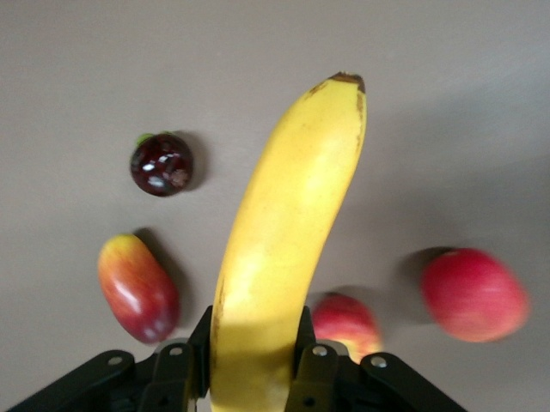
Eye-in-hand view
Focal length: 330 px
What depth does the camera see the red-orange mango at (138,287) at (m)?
It's 0.325 m away.

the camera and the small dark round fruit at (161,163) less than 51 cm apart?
Yes

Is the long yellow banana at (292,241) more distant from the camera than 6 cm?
Yes

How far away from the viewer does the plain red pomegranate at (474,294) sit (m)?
Approximately 0.261 m.

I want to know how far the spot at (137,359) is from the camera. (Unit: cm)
It's roughly 40.1 cm from the lens.

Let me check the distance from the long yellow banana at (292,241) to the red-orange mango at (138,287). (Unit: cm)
roughly 25.8 cm

